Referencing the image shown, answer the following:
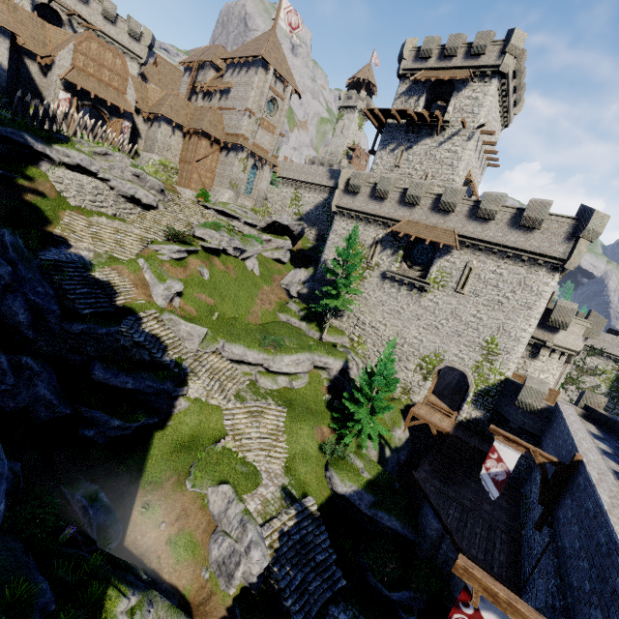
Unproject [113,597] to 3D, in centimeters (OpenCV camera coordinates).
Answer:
(-633, 930, 1001)

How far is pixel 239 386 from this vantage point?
73.0 ft

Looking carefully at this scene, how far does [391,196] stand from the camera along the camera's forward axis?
28328mm

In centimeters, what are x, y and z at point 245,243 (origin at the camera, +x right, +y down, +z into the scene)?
(-675, -695, 3247)

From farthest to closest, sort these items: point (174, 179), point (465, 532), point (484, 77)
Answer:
point (174, 179), point (484, 77), point (465, 532)

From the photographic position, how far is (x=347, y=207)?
30.7 meters

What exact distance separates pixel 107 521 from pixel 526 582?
18.9 metres

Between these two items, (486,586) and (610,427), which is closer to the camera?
(486,586)

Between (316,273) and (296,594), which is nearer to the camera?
(296,594)

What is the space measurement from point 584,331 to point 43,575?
35690 mm

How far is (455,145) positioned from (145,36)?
4297 cm

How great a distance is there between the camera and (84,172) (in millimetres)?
23547

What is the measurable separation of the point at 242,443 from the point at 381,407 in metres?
9.33

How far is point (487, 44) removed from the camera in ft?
92.8

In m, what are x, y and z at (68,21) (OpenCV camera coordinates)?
(-27.90, -33.27, 35.78)

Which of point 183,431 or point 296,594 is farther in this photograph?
point 183,431

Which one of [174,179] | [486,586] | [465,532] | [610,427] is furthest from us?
[174,179]

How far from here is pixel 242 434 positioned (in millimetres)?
19078

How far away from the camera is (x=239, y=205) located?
1489 inches

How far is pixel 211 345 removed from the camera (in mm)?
22000

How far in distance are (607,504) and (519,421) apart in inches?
516

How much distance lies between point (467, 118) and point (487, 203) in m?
12.5

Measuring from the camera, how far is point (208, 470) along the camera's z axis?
53.4 feet
